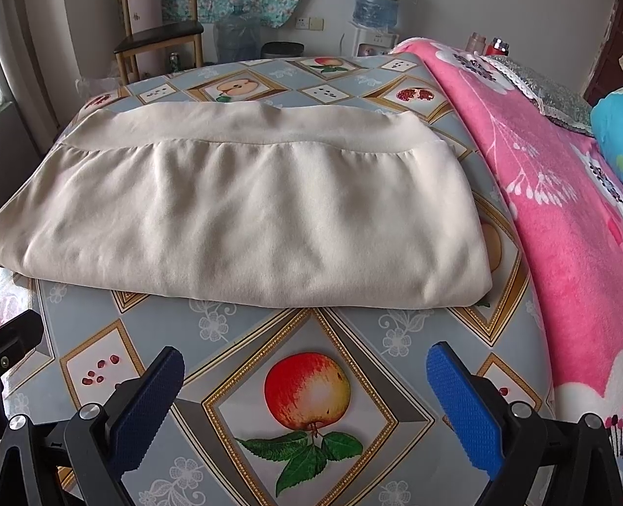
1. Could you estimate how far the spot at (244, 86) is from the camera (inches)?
17.3
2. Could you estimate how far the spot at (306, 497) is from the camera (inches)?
5.5
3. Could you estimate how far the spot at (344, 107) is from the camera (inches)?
13.1
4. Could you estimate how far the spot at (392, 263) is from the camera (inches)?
8.2
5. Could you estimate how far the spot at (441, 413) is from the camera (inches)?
7.0
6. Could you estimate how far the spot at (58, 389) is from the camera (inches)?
6.0
